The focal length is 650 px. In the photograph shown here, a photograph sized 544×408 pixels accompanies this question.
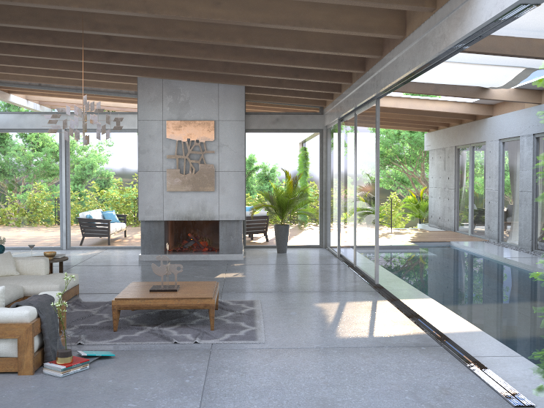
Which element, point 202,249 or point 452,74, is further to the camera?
point 202,249

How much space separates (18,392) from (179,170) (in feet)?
25.8

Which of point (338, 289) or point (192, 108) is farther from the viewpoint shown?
point (192, 108)

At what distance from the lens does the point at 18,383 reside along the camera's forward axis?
4.98 m

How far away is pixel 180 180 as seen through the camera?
12369mm

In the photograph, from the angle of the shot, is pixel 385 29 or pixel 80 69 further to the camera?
pixel 80 69

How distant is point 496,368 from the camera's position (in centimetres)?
535

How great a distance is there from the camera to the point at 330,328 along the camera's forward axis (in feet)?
22.3

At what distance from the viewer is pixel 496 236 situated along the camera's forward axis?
15667 millimetres

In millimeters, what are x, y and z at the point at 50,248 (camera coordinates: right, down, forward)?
(-4929, 986, 14439)

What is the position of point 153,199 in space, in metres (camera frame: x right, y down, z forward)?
(-2.26, -0.09, 12.40)

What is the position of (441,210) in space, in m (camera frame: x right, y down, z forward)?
(5.22, 0.19, 20.00)

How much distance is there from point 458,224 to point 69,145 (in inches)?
428

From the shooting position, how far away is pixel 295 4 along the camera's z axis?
711 cm

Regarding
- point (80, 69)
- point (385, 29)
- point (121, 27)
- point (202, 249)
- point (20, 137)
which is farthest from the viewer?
point (20, 137)

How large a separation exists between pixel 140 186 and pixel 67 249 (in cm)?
318

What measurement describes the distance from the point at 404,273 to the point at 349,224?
4.78 feet

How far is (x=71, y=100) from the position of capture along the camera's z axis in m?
14.4

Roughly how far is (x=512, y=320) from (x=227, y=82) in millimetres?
6632

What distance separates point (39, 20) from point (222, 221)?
5.55 m

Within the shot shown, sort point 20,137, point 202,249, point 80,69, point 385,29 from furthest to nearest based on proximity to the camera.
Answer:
point 20,137, point 202,249, point 80,69, point 385,29

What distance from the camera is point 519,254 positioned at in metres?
13.2

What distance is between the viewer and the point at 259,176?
14.6 meters
